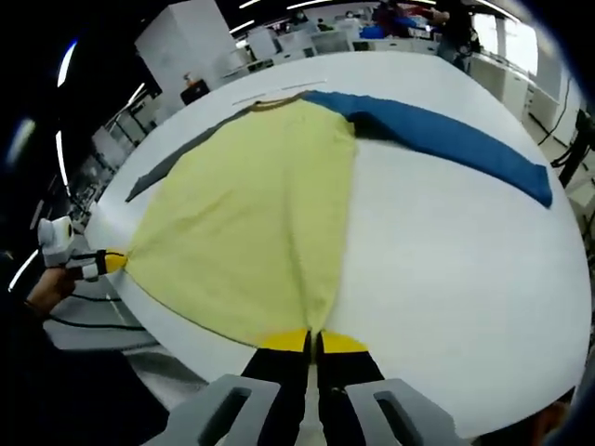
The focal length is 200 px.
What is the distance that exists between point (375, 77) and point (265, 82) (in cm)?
40.6

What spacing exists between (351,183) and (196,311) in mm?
187

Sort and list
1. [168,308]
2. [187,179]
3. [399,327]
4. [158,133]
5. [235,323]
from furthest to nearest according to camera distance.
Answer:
[158,133] > [187,179] > [168,308] > [235,323] > [399,327]

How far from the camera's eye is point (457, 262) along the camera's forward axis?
0.11 meters

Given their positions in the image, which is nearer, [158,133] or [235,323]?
[235,323]

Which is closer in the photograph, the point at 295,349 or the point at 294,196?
the point at 295,349

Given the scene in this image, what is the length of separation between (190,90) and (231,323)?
3023 mm

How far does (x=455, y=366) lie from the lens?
80 millimetres

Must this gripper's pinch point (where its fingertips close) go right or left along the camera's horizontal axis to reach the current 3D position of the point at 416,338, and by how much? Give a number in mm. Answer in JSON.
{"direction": "right", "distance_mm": 56}

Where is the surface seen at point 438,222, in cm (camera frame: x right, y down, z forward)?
(10.2, -1.3, 13.2)

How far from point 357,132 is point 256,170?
5.19 inches

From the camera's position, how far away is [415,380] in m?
0.09

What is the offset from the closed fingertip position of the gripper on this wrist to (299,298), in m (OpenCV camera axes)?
(-0.017, -0.013, 0.007)

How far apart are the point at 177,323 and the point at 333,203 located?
0.630ft

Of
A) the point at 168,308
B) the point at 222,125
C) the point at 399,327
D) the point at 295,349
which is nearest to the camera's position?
the point at 295,349

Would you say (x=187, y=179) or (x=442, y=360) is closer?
(x=442, y=360)

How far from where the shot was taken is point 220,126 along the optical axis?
361 mm

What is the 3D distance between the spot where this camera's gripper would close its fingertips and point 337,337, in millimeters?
34

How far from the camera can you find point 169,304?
0.17 m

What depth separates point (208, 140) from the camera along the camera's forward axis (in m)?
0.33

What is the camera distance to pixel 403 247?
13.2cm

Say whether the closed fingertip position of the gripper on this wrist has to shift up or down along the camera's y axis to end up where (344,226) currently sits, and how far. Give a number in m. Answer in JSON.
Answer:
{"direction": "up", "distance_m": 0.065}

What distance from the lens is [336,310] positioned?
12.4cm

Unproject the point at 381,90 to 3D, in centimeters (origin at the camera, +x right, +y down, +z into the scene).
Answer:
(13.7, -28.0, 27.5)

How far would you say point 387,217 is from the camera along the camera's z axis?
0.15 meters

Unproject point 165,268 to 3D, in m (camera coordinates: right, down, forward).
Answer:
(-0.173, 0.035, 0.191)
